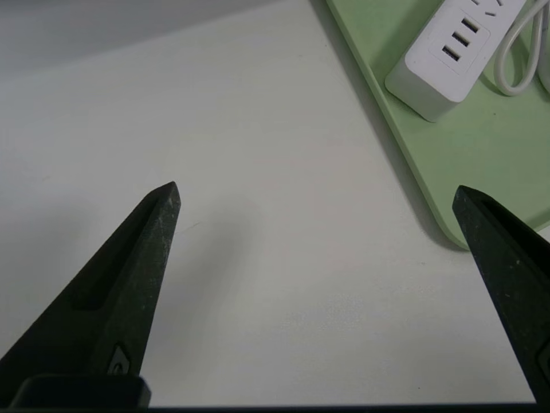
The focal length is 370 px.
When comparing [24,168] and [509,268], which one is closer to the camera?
[509,268]

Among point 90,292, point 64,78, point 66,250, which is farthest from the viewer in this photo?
point 64,78

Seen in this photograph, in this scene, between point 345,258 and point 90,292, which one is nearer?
point 90,292

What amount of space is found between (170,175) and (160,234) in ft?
0.439

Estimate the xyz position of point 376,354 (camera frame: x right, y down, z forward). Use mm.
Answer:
(63, 91, 224)

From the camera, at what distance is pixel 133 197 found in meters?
0.228

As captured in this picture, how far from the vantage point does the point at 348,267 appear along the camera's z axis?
9.18 inches

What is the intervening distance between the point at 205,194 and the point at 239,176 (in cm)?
2.4

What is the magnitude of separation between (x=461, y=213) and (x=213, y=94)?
0.182 meters

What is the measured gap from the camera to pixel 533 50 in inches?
10.56

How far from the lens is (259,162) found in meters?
0.242

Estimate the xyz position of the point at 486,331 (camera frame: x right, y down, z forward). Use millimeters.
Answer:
(138, 81, 234)

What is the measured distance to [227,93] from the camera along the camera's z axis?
0.818 feet

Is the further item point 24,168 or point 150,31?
point 150,31

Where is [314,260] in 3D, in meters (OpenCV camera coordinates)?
(0.025, 0.034, 0.232)

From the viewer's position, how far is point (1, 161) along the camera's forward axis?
22.4 centimetres

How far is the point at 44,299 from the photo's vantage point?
21.1cm

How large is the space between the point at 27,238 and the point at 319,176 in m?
0.179

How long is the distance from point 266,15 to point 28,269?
0.736ft

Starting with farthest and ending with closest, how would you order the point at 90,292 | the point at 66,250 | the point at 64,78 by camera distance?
the point at 64,78
the point at 66,250
the point at 90,292

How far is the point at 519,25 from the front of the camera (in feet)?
0.834

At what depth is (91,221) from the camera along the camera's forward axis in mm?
222

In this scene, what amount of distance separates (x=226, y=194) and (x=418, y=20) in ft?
0.651
